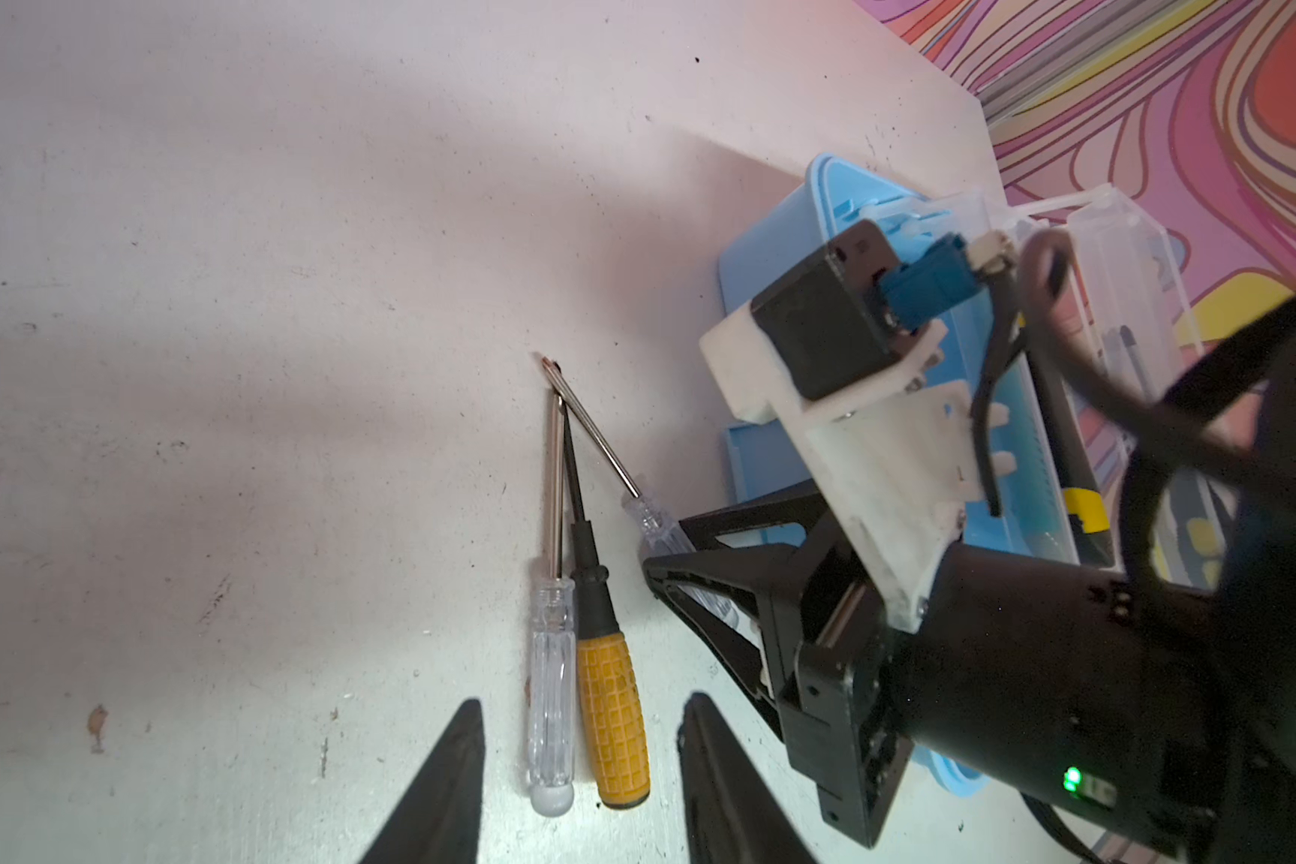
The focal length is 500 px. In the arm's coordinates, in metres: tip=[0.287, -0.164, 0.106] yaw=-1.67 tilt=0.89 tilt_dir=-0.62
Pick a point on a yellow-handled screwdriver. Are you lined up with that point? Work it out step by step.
Yellow-handled screwdriver: pixel (602, 654)
Going straight down, the gripper lands at: (430, 670)
Error right in the image ≈ 0.059 m
Error up in the image ≈ 0.003 m
Image right, in the arm's axes = (cos(yaw), sin(yaw)) = (cos(-1.67), sin(-1.67)) = (-0.099, -0.995)
Image up, in the arm's axes = (-sin(yaw), cos(yaw)) = (0.995, -0.099)
Move = error right × image right + error up × image up = 0.059 × (-0.099, -0.995) + 0.003 × (0.995, -0.099) = (-0.003, -0.059) m
Goal = tip + move = (0.287, -0.164) + (-0.003, -0.059) = (0.284, -0.223) m
Length of the move = √((-0.003)² + (-0.059)²) = 0.059 m
Lined up (within 0.02 m)? 0.059 ≥ 0.02, so no
